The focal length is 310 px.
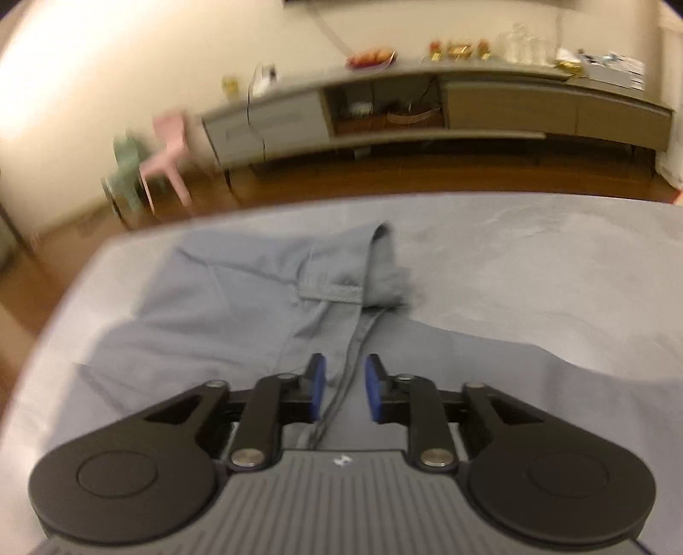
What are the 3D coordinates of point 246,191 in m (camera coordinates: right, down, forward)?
(-0.497, -0.502, 1.558)

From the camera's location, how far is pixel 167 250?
36.5 centimetres

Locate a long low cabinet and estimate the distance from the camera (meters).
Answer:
(512, 102), 0.996 meters

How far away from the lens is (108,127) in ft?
5.568

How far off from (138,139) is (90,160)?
648 mm

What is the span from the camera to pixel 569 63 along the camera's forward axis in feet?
3.022

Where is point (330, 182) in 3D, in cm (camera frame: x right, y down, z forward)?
(-5.0, -48.1, 140.8)

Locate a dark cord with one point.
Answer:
[248, 107]

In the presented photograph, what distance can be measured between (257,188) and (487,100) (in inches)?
46.14

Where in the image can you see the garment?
(222, 308)

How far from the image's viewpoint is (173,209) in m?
1.677

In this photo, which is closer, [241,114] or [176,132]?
[241,114]

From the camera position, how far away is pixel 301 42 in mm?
1279

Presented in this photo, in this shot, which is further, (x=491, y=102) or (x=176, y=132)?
(x=176, y=132)

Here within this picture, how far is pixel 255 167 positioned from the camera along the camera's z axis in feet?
5.777

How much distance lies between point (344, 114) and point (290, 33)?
1.894ft

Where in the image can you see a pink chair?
(169,149)

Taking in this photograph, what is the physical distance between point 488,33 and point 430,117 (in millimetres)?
621

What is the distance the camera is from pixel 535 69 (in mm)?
913

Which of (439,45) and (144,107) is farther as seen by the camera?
(144,107)

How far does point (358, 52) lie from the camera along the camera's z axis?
1.293 meters
